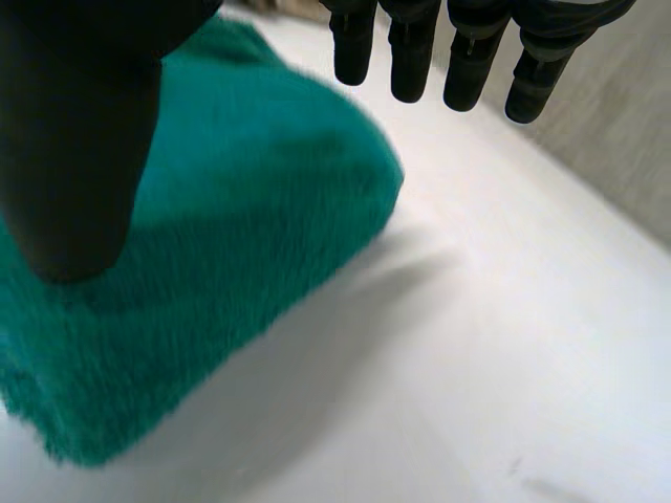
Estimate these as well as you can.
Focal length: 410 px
- hey which is further back, pixel (77,474) or pixel (491,107)
- Looks like pixel (491,107).
- Estimate the distance from the camera to pixel (306,444).
- I'd estimate 0.141 metres.
- How far is pixel (525,208) from me, looking through this camera?
- I'd estimate 0.392 metres.
- Depth estimate for pixel (646,108), please.
- Roughly 0.525 metres.
- Does pixel (510,269) or pixel (180,481) sit farther from the camera?
- Pixel (510,269) is the more distant one.
- What's the straight distance from pixel (180,481) over to pixel (646,108)?
- roughly 0.653 metres
